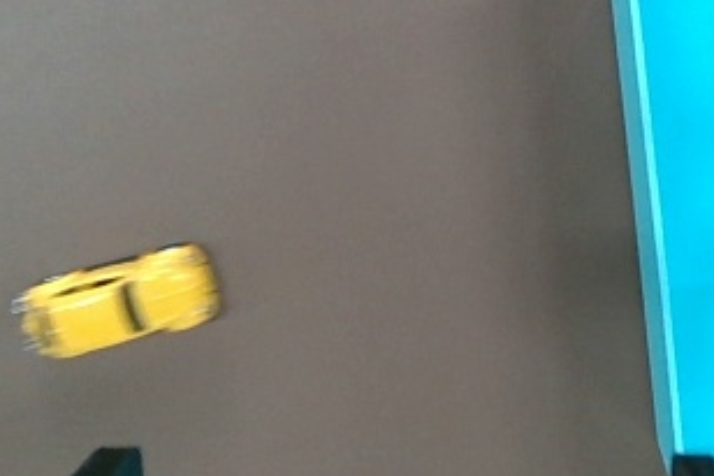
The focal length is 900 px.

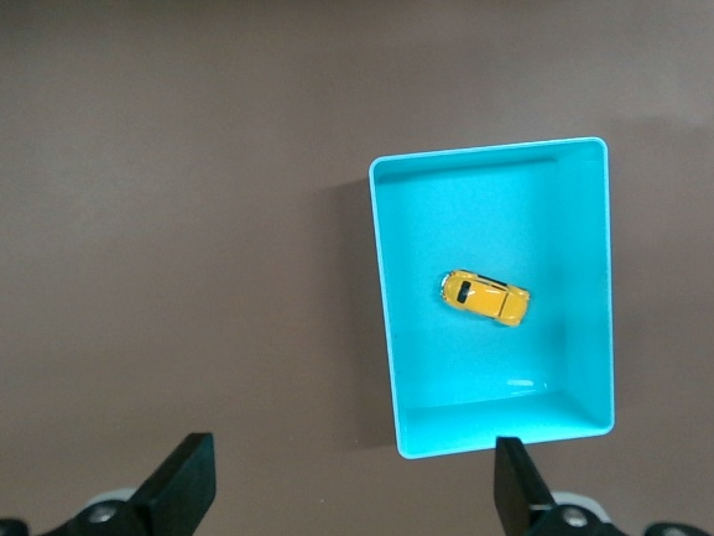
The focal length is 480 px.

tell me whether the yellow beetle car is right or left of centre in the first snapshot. left
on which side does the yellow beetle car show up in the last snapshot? right
